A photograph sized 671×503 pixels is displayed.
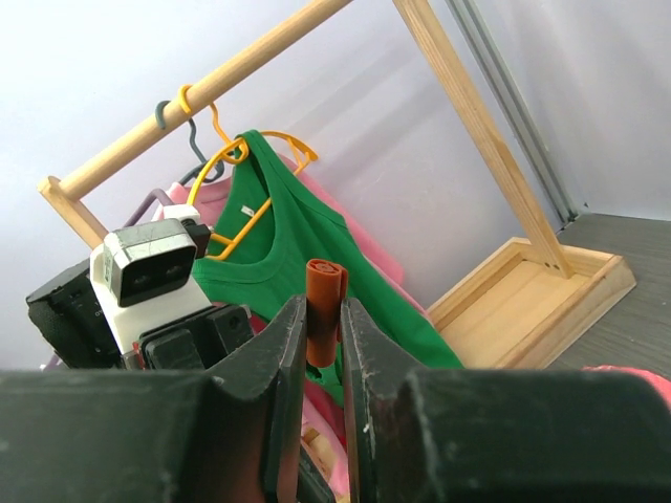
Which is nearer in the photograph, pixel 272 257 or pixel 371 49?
pixel 272 257

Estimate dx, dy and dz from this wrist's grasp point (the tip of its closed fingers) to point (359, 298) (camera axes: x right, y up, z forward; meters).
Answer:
(0.046, -0.046, 0.477)

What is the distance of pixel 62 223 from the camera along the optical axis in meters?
0.640

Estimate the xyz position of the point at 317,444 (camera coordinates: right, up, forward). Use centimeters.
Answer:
(-2.2, -32.6, 70.9)

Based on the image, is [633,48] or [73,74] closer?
[633,48]

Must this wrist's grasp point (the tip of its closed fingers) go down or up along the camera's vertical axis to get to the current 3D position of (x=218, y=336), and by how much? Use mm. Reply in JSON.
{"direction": "down", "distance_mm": 28}

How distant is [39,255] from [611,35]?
89.8 cm

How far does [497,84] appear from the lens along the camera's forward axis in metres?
0.770

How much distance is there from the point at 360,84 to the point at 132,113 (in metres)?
0.380

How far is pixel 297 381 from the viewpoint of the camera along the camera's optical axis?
0.324 feet

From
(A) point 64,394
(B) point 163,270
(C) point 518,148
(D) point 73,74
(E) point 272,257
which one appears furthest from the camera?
(C) point 518,148

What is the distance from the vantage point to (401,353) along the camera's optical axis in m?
0.091

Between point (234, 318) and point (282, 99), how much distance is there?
54.6cm

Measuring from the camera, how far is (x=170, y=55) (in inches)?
24.88

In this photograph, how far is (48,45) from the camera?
1.939 feet

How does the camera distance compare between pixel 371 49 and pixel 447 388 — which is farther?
pixel 371 49

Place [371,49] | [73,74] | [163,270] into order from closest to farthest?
[163,270], [73,74], [371,49]

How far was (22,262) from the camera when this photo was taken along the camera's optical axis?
63.6 cm

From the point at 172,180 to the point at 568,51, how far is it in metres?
0.658

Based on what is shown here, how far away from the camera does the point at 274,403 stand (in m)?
0.063

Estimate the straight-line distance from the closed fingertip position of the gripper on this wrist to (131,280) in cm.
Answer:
11.9

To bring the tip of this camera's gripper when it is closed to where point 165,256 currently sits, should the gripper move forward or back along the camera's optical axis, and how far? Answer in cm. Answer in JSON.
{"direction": "forward", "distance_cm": 6.6}

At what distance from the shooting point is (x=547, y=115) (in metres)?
0.751

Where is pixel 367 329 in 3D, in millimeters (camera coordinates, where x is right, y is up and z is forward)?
(10, -19, 108)

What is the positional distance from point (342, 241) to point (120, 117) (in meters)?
0.394

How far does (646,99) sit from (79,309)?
730 mm

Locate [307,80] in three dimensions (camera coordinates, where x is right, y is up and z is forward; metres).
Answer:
(-0.038, 0.302, 0.703)
